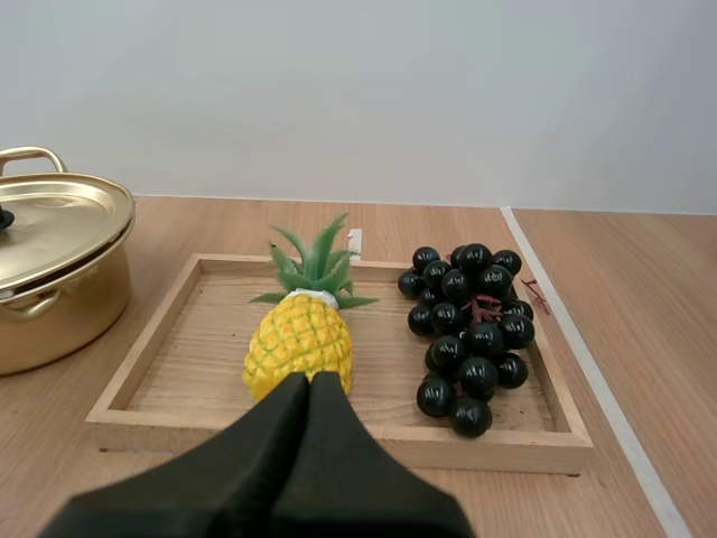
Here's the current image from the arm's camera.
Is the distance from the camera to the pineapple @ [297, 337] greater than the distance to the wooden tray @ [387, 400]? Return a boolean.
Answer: false
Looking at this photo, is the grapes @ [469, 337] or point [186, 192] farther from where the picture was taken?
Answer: point [186, 192]
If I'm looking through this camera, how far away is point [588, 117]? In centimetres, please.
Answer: 42.2 centimetres
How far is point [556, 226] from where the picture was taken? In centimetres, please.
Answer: 44.8 centimetres
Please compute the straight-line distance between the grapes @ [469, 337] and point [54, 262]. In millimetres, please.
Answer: 241 millimetres
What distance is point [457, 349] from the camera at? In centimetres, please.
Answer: 24.3 centimetres
